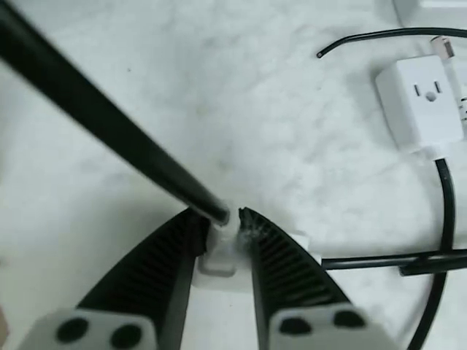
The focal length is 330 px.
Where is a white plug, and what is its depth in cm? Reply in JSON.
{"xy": [414, 87], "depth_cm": 17.5}
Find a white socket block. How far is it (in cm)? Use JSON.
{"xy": [448, 14], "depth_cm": 20.3}
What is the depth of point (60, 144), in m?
0.16
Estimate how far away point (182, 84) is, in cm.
17.6
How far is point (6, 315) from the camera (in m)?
0.14
